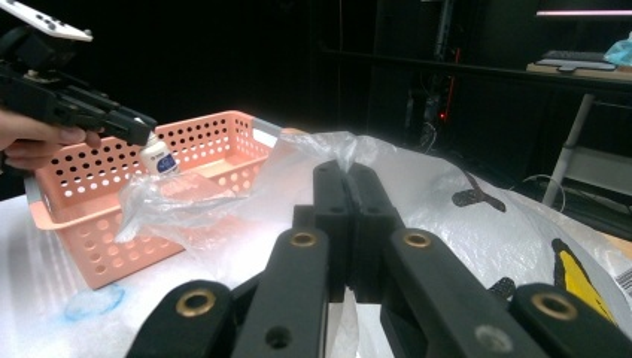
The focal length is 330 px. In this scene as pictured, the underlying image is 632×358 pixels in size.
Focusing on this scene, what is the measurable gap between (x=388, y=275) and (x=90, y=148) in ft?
1.615

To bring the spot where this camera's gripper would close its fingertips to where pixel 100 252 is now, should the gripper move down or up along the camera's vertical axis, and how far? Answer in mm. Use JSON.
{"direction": "down", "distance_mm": 62}

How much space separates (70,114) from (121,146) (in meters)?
0.190

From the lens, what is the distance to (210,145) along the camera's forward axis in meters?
0.555

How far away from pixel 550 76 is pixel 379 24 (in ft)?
2.738

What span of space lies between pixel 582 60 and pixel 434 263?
4.473 feet

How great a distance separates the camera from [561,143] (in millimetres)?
1425

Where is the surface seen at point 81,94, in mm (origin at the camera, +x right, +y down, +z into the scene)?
(-242, -87, 333)

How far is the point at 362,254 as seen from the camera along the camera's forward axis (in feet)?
0.263

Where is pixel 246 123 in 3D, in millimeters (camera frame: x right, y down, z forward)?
(-114, -92, 537)

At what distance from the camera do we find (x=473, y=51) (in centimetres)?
180.9

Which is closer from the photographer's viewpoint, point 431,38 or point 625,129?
point 625,129

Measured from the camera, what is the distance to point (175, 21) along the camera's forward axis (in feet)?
3.249

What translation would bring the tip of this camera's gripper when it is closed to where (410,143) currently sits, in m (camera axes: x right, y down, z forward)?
(0.562, -0.215, 1.833)

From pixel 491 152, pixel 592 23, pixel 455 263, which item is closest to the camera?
pixel 455 263

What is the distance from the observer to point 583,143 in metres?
1.333

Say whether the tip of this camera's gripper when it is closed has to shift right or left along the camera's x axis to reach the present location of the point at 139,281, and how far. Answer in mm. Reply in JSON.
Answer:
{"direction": "left", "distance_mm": 184}

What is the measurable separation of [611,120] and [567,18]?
0.427 metres

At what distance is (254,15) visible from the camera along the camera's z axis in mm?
1196

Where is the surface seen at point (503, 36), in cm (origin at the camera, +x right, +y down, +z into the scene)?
(97.1, -73.7, 166.6)

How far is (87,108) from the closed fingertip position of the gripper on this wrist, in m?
0.307

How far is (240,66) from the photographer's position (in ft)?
3.991

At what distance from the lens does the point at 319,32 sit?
4.519 ft

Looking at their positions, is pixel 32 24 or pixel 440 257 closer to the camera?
pixel 440 257

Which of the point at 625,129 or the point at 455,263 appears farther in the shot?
the point at 625,129

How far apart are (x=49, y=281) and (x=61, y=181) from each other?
17.0cm

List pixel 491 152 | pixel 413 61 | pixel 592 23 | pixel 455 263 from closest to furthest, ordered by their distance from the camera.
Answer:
pixel 455 263, pixel 413 61, pixel 592 23, pixel 491 152
